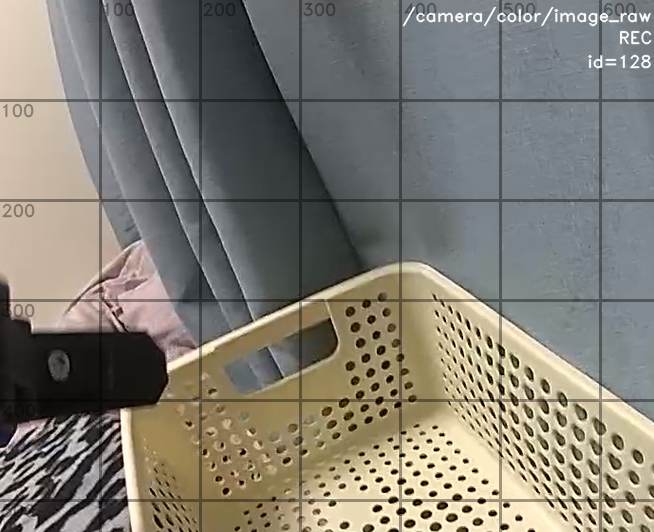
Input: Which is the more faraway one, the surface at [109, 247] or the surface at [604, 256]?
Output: The surface at [109, 247].
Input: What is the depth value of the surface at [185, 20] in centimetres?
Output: That's 32.1 centimetres.
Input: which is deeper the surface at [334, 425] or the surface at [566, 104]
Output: The surface at [334, 425] is further away.
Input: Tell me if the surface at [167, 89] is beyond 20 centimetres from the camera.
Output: yes
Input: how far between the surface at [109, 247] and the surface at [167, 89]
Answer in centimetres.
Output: About 110.9 centimetres apart.
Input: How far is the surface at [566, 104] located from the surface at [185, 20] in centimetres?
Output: I'd say 23.8 centimetres.
